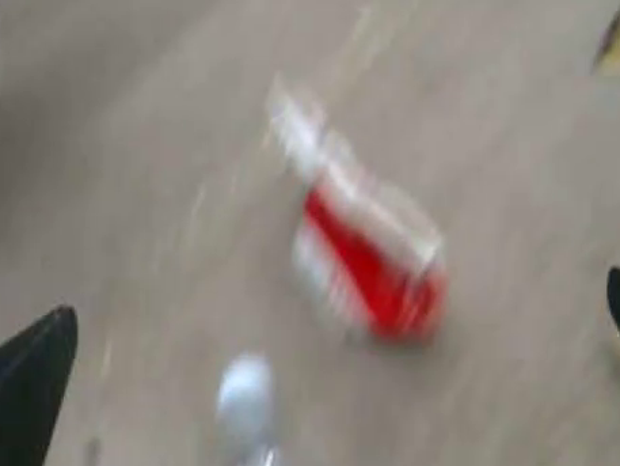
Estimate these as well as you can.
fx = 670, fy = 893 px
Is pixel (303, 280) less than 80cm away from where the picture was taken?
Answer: yes
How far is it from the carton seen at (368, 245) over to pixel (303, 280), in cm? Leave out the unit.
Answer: 5.2
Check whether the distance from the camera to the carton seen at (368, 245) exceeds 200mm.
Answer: yes
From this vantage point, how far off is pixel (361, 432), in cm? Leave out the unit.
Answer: 36.8
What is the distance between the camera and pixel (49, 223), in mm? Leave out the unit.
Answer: 485
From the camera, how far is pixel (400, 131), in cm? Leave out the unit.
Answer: 48.8
